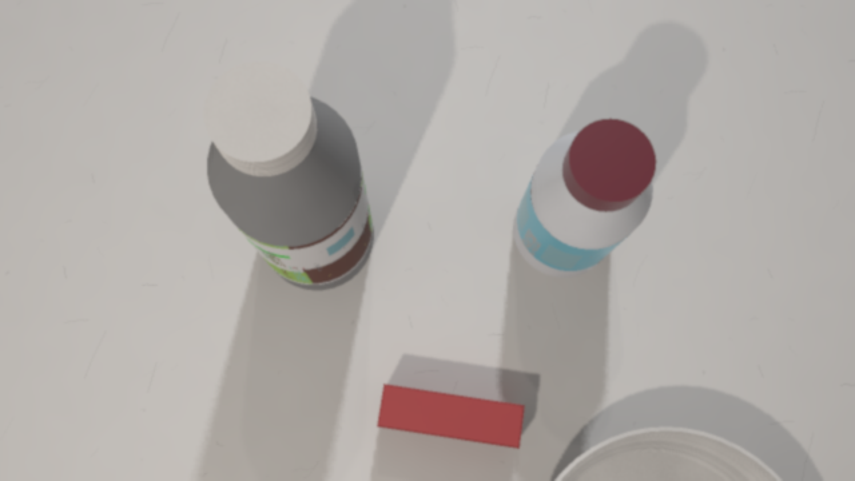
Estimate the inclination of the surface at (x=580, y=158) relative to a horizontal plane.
0 degrees
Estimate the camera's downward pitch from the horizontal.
77 degrees
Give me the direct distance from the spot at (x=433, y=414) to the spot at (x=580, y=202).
11 cm
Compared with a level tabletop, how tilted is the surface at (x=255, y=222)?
68 degrees
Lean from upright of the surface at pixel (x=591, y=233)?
26 degrees
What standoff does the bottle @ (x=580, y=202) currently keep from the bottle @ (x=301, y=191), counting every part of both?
6 cm
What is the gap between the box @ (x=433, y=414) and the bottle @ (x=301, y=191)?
5 cm
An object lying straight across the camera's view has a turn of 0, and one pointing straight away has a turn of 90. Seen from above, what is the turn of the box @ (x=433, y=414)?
9 degrees
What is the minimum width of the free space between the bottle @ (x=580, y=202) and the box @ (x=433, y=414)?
6 cm
